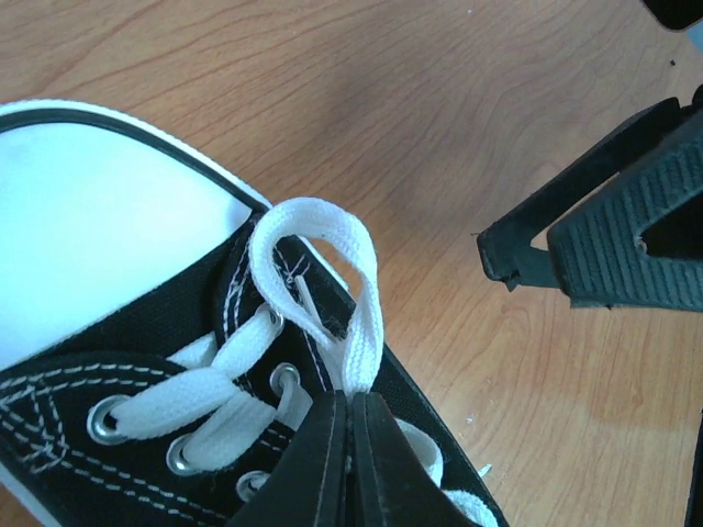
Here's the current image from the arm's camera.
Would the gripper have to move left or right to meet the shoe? I'd say left.
